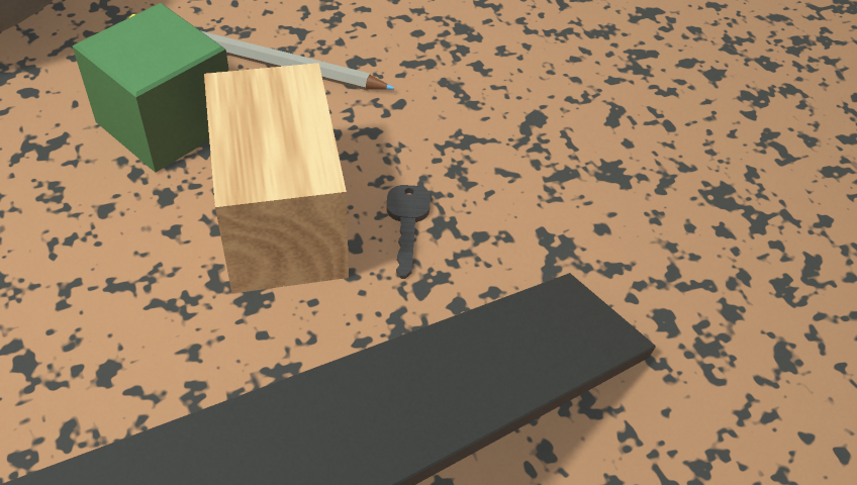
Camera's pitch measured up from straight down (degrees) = 41
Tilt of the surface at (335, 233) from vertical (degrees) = 0
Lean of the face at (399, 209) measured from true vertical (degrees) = 89
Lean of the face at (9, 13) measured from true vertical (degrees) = 34
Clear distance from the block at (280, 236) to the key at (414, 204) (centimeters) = 1.9
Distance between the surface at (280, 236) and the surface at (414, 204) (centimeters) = 7.1
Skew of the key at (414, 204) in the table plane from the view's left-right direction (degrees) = 88
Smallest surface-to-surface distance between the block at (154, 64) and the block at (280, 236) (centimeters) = 1.3
